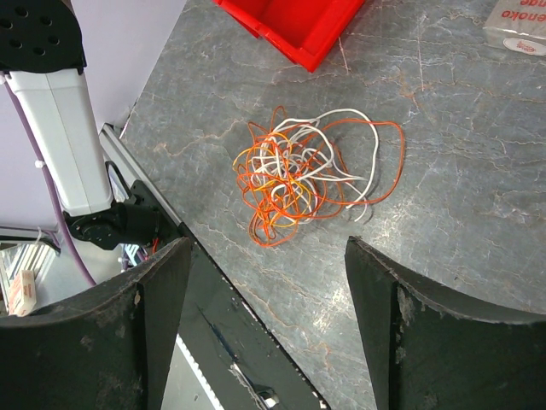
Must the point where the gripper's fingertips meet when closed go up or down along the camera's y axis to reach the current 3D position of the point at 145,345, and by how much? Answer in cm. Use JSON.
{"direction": "down", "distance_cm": 2.3}

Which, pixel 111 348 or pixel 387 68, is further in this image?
pixel 387 68

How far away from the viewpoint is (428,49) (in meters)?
0.33

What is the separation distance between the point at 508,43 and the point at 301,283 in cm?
29.4

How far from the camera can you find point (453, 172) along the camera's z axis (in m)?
0.30

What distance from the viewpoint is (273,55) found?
0.45 meters

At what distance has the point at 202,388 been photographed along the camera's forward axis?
0.43 m

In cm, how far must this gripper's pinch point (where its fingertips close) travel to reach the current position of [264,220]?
26.5

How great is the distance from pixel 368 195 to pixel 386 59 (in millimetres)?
148

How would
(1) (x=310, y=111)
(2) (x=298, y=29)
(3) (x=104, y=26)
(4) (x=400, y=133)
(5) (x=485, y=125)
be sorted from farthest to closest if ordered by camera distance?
(3) (x=104, y=26)
(2) (x=298, y=29)
(1) (x=310, y=111)
(4) (x=400, y=133)
(5) (x=485, y=125)

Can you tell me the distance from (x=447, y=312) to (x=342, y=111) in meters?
0.34

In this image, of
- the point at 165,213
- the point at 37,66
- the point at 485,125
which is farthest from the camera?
the point at 165,213

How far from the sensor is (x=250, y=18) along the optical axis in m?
0.36

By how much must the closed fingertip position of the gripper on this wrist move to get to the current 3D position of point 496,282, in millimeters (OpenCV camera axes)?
(184, 44, 118)

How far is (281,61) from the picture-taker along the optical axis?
441 mm

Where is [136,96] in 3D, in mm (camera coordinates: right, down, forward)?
(-290, -235, 714)

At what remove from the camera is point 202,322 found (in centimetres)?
44.9

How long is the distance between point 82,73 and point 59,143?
8.0cm

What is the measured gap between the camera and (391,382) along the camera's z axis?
0.314 ft

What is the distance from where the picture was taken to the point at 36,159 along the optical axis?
0.66 meters

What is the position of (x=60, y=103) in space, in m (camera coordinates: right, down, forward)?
(-0.191, -0.092, 0.298)

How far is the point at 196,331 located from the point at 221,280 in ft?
0.27

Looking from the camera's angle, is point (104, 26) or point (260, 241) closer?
point (260, 241)

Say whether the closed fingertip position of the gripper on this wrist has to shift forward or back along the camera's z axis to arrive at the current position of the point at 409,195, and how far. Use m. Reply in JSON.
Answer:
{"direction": "forward", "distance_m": 0.169}

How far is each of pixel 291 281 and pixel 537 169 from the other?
251 mm

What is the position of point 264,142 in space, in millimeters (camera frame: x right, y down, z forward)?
(-6, -62, 326)
